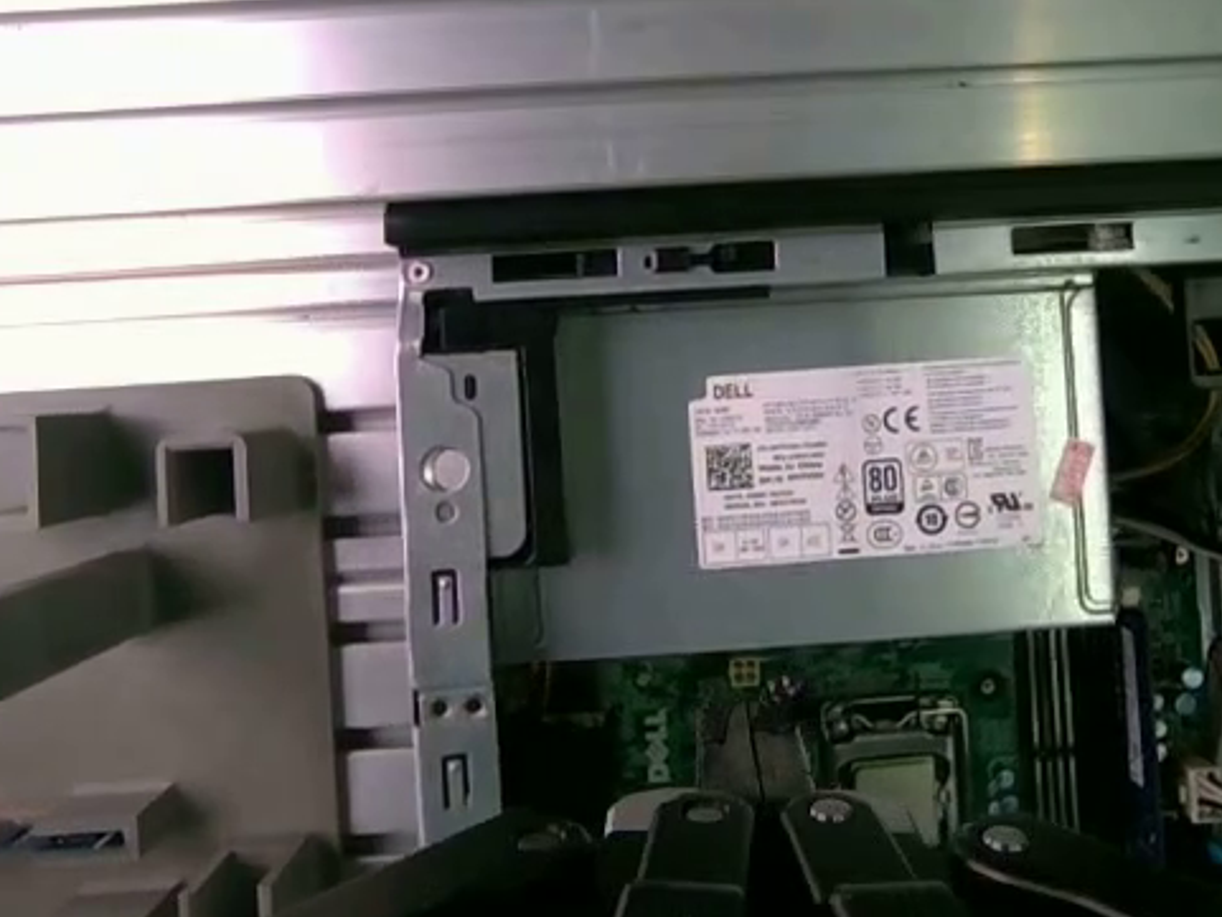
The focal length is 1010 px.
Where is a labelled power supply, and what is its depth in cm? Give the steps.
Pixel: (816, 463)
Edge pixels: (470, 459), (1098, 418)
Size in the image = sqrt((1098 - 470)^2 + (459 - 418)^2) = 629 px
True size ≈ 13.9 cm
Distance = focal length * true size / size in the image = 1010 * 13.9 / 629 = 22.3 cm
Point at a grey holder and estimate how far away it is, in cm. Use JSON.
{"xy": [184, 745], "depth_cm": 36.7}
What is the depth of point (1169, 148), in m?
0.39
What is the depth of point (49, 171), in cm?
37.9
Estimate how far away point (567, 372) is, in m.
0.22
